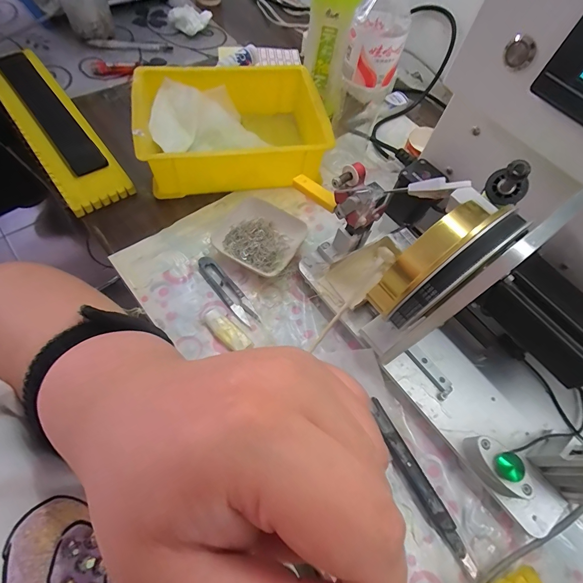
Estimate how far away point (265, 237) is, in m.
0.411
